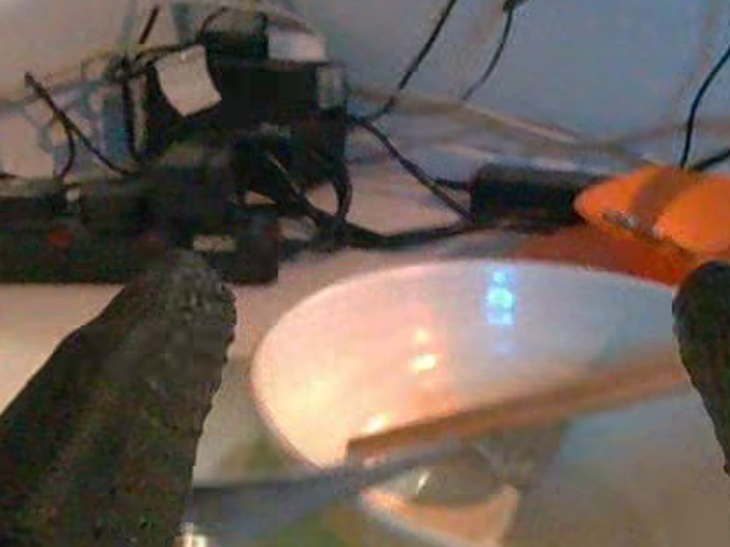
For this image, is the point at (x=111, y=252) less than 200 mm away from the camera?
no
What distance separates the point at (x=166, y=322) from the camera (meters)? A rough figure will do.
0.08 m
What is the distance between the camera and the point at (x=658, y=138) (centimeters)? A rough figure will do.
52 cm
